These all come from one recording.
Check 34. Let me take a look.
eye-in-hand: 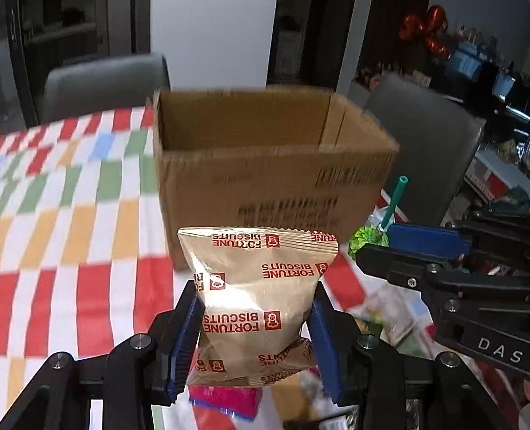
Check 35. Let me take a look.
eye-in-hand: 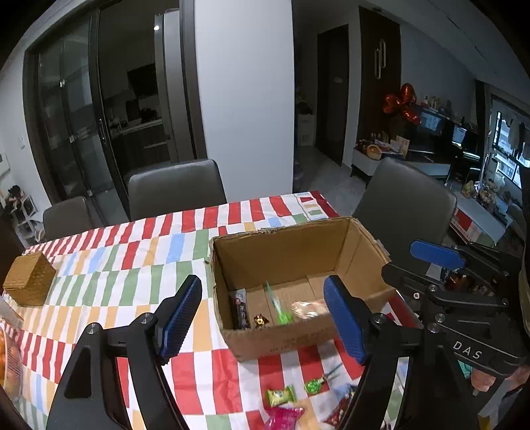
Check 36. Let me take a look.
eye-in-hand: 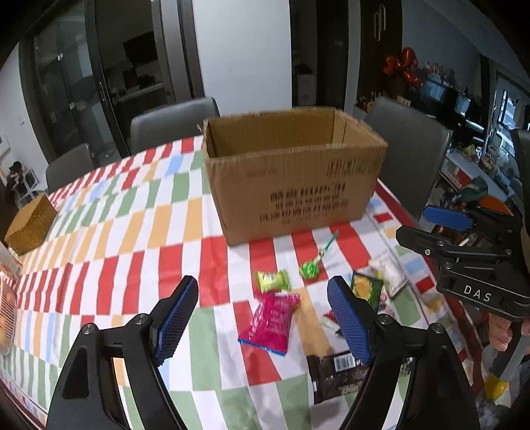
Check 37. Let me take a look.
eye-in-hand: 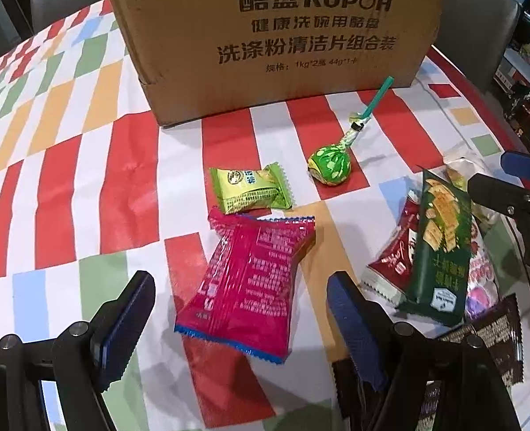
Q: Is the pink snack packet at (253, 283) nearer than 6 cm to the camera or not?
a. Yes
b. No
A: b
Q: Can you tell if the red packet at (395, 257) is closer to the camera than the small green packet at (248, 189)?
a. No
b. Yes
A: b
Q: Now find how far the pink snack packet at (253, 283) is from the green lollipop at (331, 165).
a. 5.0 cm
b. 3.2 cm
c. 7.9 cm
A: c
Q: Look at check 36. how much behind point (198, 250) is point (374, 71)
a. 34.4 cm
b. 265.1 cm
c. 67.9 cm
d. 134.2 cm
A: d
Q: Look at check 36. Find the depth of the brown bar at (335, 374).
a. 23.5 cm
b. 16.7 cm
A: b
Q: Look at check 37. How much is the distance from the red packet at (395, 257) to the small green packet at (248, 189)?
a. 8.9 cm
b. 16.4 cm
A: a
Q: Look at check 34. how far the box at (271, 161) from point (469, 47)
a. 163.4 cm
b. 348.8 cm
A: b
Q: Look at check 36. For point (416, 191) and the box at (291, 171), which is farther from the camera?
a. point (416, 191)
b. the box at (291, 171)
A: a
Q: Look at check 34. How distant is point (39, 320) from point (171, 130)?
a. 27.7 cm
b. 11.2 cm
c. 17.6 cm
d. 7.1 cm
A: a
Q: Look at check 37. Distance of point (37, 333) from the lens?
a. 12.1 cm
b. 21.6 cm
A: a
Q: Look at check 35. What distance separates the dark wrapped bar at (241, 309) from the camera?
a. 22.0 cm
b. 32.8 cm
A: b
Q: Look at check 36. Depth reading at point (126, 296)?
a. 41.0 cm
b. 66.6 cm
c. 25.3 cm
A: c
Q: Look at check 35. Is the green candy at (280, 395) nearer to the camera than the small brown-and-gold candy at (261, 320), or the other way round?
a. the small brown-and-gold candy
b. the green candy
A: b
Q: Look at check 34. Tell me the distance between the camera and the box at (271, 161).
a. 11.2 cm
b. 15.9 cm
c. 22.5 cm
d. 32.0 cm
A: c
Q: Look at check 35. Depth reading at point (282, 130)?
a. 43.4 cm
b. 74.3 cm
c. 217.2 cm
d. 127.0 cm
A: d
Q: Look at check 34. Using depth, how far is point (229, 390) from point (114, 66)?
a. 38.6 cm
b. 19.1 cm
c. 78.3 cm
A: c
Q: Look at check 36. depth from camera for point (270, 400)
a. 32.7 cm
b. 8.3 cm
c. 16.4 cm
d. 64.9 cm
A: c
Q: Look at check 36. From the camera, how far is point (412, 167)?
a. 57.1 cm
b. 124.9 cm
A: a
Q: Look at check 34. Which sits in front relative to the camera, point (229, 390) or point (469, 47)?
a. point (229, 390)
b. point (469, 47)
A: a
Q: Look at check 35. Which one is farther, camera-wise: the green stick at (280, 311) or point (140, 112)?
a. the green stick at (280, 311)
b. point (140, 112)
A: b
